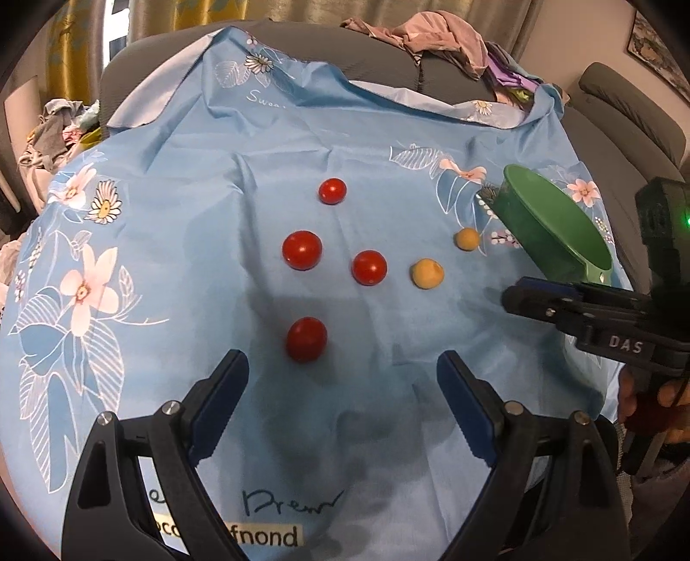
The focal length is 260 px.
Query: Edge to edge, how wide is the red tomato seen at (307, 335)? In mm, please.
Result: 26 millimetres wide.
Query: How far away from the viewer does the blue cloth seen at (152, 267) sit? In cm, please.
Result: It's roughly 17.7 centimetres from the lens.
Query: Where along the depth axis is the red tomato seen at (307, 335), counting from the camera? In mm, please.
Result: It's 158 millimetres away.
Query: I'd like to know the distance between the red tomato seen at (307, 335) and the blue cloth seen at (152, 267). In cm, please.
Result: About 14.6 centimetres, straight-line.
